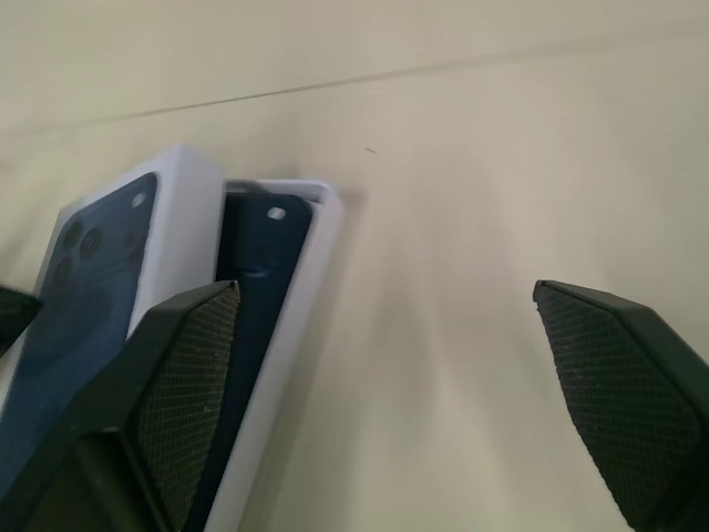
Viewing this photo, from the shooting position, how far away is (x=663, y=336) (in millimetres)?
67

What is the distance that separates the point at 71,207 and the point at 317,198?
4.87 inches

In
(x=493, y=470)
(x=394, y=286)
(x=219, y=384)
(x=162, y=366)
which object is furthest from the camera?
(x=394, y=286)

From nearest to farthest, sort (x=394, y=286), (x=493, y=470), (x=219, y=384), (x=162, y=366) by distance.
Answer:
(x=162, y=366), (x=219, y=384), (x=493, y=470), (x=394, y=286)

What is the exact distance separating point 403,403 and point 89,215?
0.162m

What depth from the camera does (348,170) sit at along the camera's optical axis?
0.229 meters

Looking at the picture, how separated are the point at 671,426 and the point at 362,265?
0.470ft

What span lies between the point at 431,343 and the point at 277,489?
7.9cm

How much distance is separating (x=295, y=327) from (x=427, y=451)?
0.068 metres

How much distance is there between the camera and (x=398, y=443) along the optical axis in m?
0.155

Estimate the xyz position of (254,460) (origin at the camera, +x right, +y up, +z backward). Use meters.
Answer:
(-0.034, -0.070, -0.157)

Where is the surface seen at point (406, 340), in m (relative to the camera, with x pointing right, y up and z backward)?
(0.022, -0.030, -0.172)

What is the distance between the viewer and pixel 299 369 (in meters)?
0.180

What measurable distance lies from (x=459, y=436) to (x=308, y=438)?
0.185ft

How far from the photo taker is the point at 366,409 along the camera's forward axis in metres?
0.164

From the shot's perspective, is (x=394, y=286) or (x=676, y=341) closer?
(x=676, y=341)

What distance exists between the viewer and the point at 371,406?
16.4 centimetres

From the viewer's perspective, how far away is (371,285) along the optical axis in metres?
0.189

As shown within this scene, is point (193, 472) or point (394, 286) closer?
point (193, 472)

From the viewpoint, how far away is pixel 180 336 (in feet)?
0.222

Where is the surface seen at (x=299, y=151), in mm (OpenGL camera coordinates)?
(-28, 65, -249)

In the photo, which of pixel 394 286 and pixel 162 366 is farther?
pixel 394 286

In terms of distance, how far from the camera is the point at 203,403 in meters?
0.075
